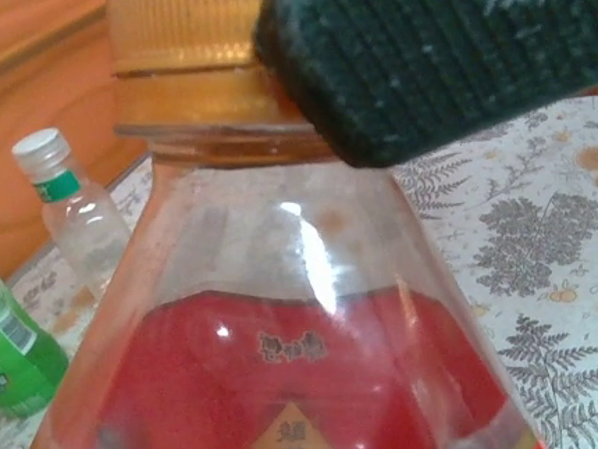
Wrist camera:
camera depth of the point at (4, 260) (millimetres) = 631
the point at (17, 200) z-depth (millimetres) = 645
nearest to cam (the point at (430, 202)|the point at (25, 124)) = point at (430, 202)
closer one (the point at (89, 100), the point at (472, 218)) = point at (472, 218)
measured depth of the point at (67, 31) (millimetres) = 702
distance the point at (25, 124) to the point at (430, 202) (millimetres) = 485
